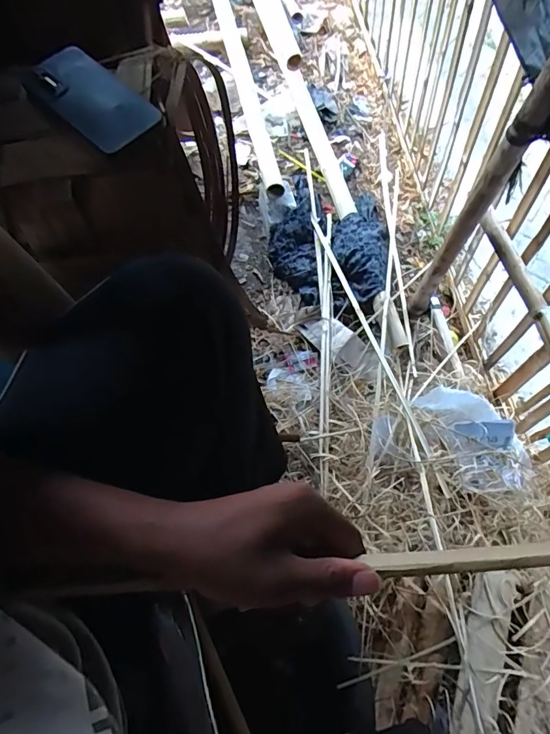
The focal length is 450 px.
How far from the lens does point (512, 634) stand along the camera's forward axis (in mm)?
795

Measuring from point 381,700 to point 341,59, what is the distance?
2.519m

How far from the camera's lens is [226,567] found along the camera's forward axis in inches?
10.53

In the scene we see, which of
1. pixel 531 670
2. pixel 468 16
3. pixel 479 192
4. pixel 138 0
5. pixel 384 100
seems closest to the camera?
pixel 531 670

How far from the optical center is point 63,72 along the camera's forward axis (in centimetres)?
52.1

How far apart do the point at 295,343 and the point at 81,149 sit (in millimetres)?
1009

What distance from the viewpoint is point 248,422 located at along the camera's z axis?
51.4 cm

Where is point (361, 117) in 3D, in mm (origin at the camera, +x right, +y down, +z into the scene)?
(409, -1132, 2008)

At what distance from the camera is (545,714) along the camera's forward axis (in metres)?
0.739

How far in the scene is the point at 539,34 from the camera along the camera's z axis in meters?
0.794

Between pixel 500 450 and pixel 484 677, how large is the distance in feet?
1.811

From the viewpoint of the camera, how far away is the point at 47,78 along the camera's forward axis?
0.505m

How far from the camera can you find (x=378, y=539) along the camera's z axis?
1.077 m

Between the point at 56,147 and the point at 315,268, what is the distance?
1.102m

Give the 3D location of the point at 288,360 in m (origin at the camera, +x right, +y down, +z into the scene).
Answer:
(0.056, -0.021, 1.437)

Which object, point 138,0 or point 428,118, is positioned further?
point 428,118

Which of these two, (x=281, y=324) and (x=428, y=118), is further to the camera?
(x=428, y=118)

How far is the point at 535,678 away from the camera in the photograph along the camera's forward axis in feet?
2.494

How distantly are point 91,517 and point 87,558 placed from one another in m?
0.059

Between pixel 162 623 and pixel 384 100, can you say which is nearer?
pixel 162 623

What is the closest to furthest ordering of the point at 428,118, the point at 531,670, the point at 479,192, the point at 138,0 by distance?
the point at 531,670 → the point at 479,192 → the point at 138,0 → the point at 428,118

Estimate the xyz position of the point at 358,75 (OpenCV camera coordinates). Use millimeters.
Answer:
(429, -1438, 2186)

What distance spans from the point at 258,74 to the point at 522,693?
2.477 m
